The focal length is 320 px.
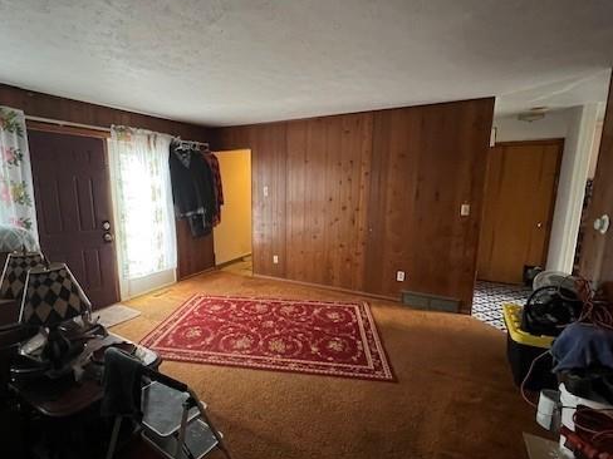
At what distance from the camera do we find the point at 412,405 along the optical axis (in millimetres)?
2125

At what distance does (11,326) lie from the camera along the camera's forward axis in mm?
1800

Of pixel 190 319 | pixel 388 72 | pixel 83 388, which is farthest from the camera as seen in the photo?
pixel 190 319

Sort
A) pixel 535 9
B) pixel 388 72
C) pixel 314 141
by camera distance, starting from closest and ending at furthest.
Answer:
1. pixel 535 9
2. pixel 388 72
3. pixel 314 141

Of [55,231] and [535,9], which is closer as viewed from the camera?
[535,9]

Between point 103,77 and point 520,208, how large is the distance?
5046mm

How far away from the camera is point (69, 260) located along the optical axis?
299 cm

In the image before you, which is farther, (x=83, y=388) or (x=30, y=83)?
(x=30, y=83)

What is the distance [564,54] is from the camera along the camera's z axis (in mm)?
2231

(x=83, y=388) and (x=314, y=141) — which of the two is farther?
(x=314, y=141)

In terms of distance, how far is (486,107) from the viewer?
3.38m

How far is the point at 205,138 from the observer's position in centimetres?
475

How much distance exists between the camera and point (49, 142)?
2766 millimetres

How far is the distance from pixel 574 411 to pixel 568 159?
10.4 ft

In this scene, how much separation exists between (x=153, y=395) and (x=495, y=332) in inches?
120

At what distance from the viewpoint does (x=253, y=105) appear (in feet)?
11.3

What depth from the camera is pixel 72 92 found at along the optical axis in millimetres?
2709

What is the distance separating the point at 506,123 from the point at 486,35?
10.2ft

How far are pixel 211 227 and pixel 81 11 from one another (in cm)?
355

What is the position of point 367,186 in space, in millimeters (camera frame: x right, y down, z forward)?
(692, -511, 3959)

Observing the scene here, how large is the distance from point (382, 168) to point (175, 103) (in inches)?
94.0

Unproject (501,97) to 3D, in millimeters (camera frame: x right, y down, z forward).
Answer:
(1831, -1261, 3356)

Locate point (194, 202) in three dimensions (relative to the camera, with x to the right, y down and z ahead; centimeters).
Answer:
(-160, -38, 435)
